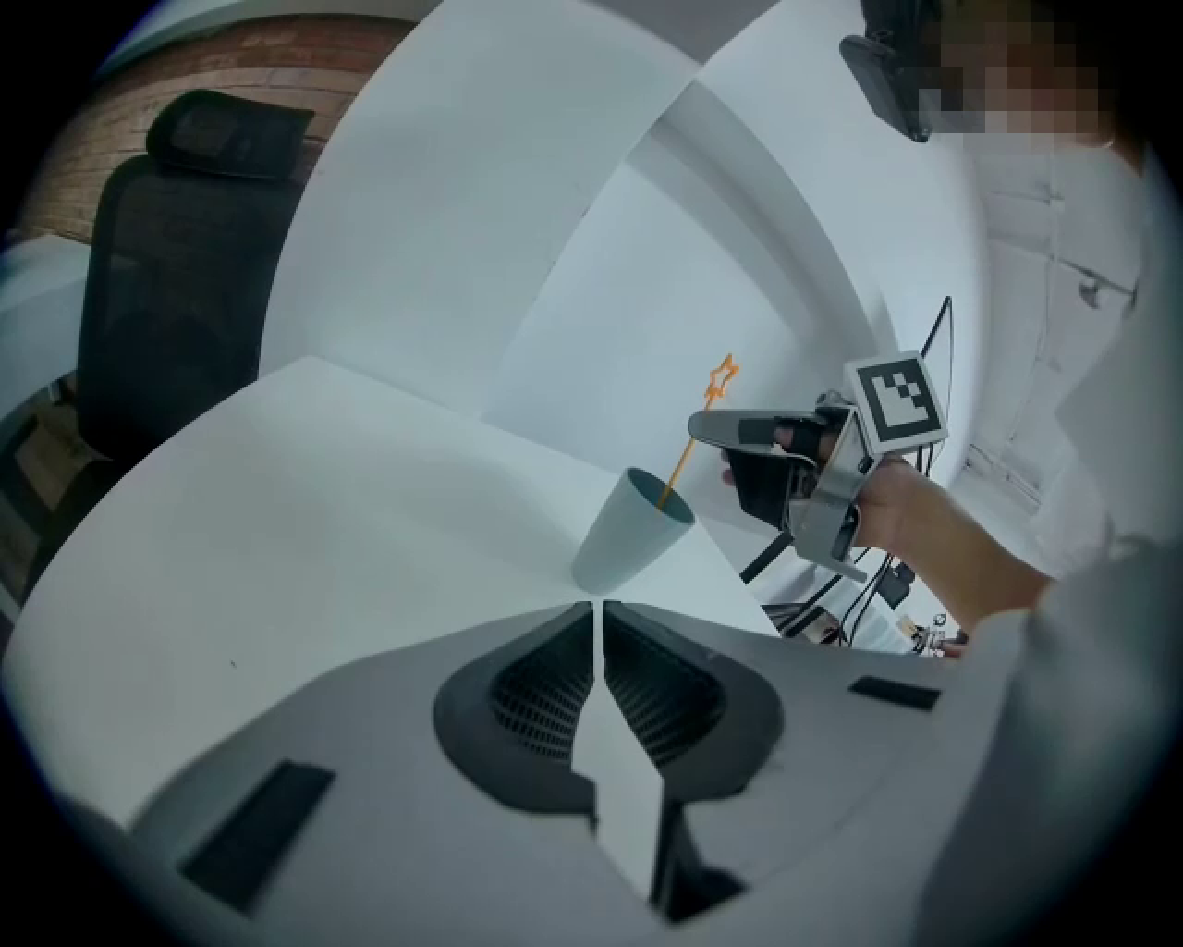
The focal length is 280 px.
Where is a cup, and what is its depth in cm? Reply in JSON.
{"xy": [631, 531], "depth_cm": 22.9}
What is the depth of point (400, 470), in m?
0.253
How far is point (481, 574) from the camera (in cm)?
21.7
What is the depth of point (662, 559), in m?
0.392
